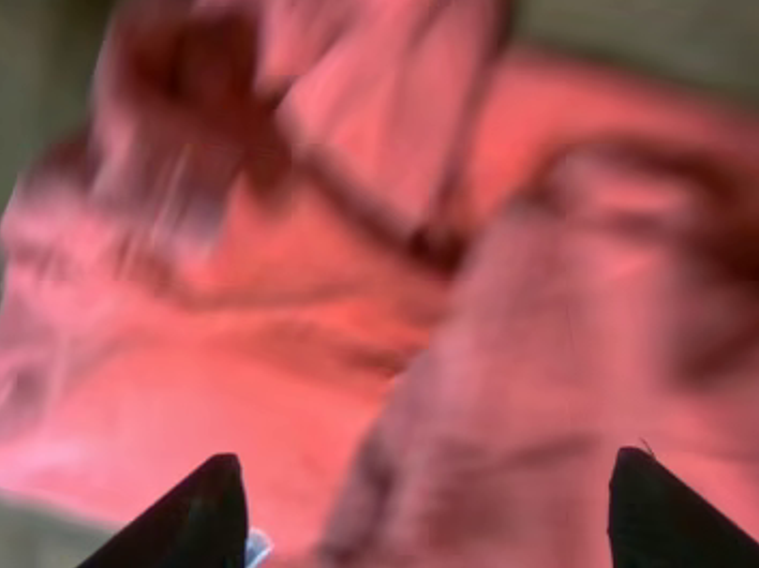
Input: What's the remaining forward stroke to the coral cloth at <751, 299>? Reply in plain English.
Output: Approx. 9.0 cm.
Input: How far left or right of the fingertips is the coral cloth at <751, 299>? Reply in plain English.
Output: 8.6 cm to the right, approximately.
